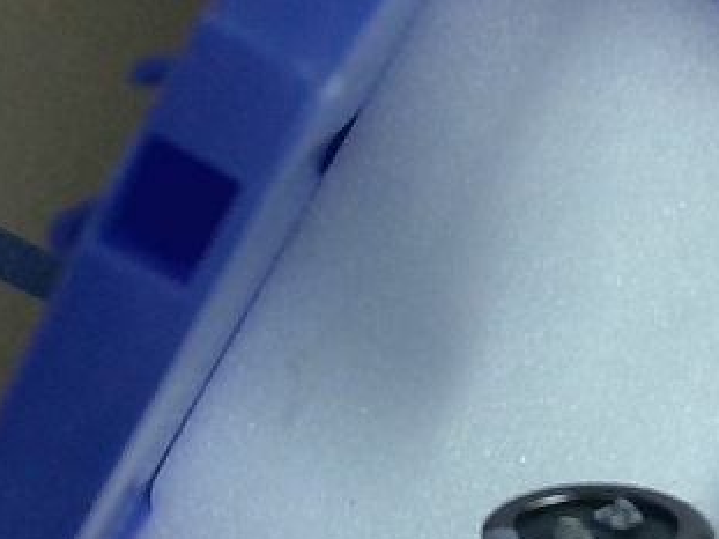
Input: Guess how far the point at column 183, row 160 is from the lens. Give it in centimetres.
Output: 14.4 centimetres.
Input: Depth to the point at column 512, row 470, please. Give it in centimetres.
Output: 24.4 centimetres.
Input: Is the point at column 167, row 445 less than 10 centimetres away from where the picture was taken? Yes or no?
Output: No.
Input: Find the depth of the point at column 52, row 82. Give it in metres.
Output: 0.240 metres.
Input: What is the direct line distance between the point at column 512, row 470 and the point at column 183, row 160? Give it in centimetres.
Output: 13.1 centimetres.
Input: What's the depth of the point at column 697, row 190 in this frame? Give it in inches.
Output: 9.0 inches.
